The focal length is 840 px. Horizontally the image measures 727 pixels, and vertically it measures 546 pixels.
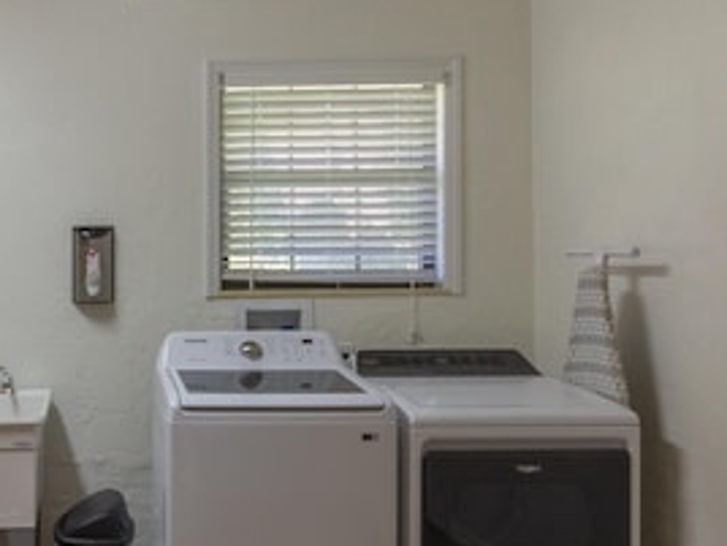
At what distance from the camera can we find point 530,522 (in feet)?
7.88

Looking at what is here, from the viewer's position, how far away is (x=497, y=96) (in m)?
3.54

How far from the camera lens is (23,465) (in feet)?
8.65

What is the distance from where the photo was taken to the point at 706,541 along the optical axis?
8.07 feet

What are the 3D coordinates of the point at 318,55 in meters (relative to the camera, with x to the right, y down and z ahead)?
(-0.19, -0.84, 3.45)

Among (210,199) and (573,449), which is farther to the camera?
(210,199)

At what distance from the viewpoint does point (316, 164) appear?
11.4ft

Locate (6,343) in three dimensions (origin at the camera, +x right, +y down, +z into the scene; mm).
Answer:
(-1418, 279, 3175)

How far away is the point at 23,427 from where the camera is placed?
263cm

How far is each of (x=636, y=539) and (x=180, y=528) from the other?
4.32 ft

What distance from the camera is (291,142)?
3.46 meters

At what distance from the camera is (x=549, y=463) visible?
7.96ft

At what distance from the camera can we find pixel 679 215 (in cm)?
267

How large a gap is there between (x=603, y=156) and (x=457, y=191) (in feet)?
2.02

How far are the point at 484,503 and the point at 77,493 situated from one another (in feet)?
5.57

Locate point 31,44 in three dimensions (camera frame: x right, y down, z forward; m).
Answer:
(-1.31, -0.88, 3.29)

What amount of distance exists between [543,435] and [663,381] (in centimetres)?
51

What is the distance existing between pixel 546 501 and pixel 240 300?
149 cm

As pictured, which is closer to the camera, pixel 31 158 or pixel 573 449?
pixel 573 449

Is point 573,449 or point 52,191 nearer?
point 573,449

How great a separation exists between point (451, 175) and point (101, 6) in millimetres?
1527
